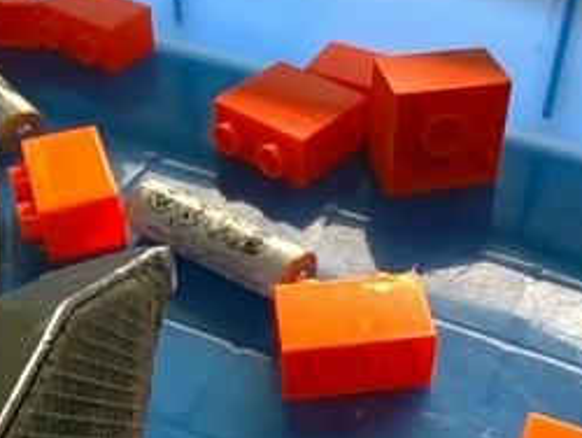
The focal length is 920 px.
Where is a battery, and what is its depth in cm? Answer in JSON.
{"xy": [224, 243], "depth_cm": 22.2}
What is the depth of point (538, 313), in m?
0.230
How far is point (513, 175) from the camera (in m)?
0.272
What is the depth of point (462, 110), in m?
0.251
